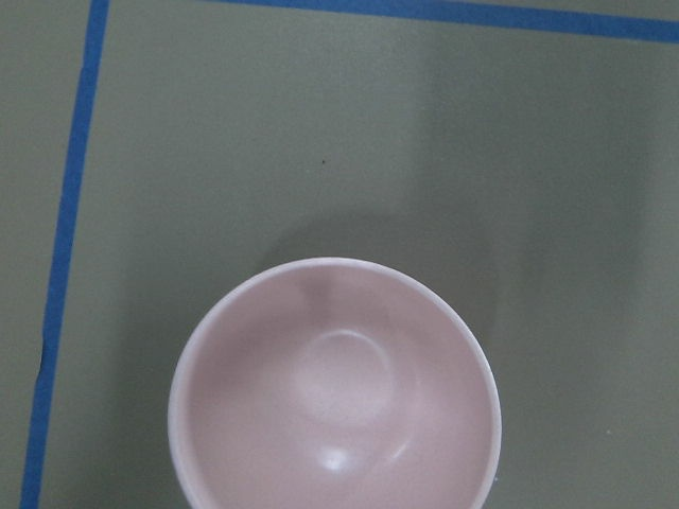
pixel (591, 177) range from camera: 22.9 centimetres.
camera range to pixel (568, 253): 23.0 centimetres.
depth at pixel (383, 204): 23.7 centimetres.
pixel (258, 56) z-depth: 24.2 centimetres.
